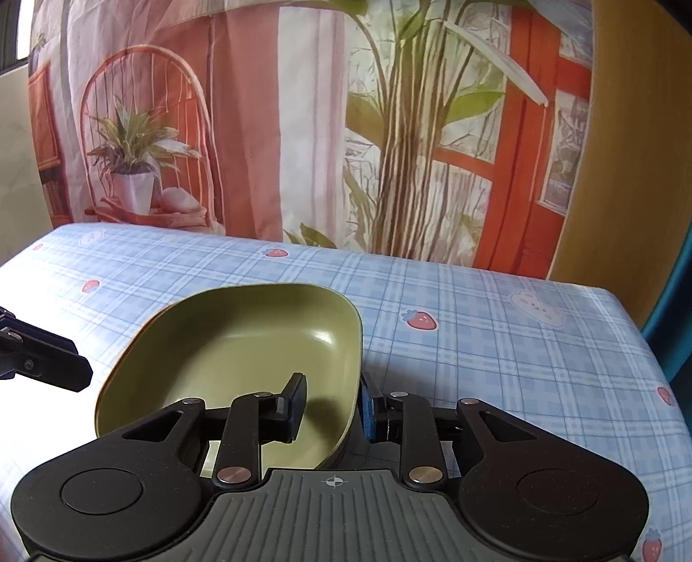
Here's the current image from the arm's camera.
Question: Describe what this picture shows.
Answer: A black gripper reaches toward a green dish that is tilted up on a table with a blue checked cloth, in front of a backdrop printed with a homely scene of plants and a chair.

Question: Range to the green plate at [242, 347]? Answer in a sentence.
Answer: The scene depth at the green plate at [242, 347] is 7.5 inches.

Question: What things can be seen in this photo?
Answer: There is a green dish, a black gripper, a blue checked cloth with strawberries on it, and a printed backdrop showing plants, a chair and curtains.

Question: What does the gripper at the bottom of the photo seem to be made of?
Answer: It seems to be made mostly of black plastic, with metal screws.

